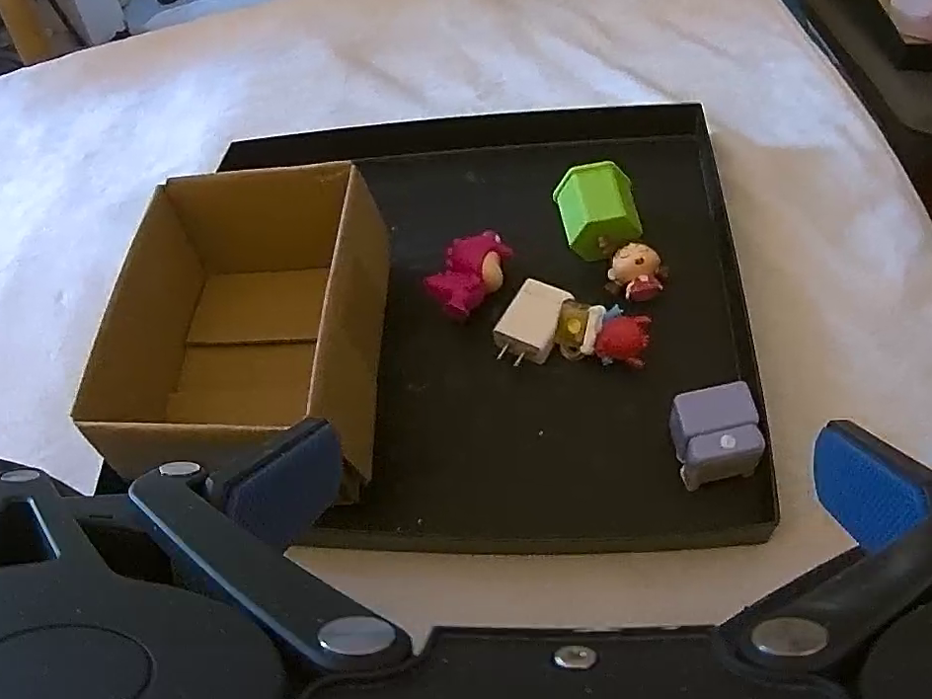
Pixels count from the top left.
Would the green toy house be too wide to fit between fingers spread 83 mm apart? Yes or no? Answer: No.
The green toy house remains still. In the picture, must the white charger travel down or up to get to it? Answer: Up.
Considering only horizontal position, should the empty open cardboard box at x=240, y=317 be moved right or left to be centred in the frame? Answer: Right.
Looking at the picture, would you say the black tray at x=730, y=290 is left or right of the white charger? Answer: Right.
